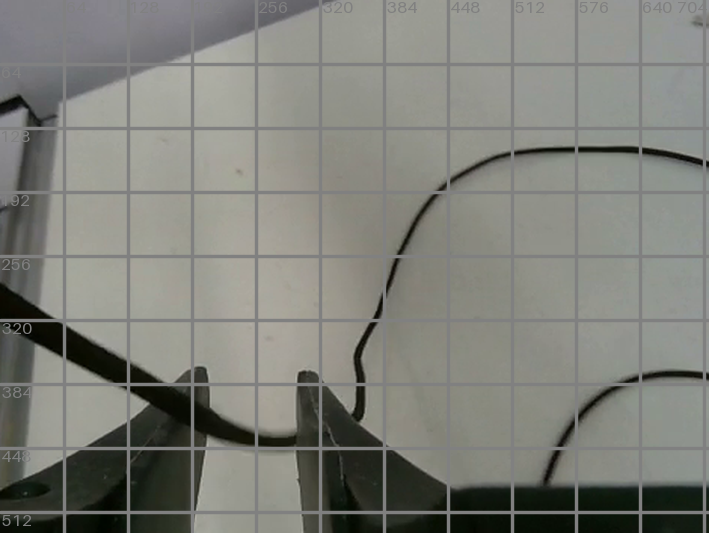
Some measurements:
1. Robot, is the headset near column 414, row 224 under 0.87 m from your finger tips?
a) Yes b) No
a)
